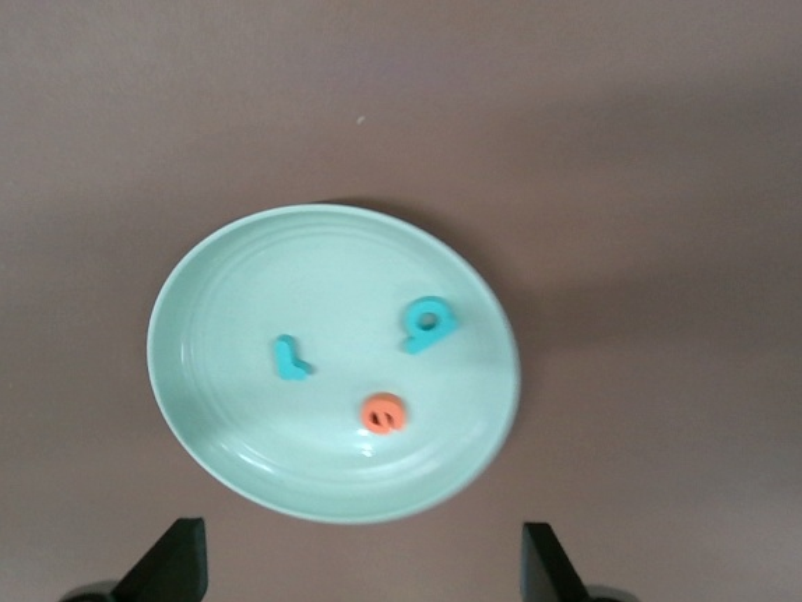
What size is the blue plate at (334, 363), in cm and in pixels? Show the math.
Real size ≈ 19.8 cm
Opposite edges: (148, 332), (517, 394)
Size in the image = √((517 − 148)² + (394 − 332)²) = 374 px
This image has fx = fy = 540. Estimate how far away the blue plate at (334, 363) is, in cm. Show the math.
Depth = focal length × real size / size in the image = 540 × 19.8 / 374 = 28.6 cm
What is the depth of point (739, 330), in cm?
29.0
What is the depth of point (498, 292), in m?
0.289
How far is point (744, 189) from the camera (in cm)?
25.6
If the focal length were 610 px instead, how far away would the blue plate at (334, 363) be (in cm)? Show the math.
Depth = focal length × real size / size in the image = 610 × 19.8 / 374 = 32.3 cm
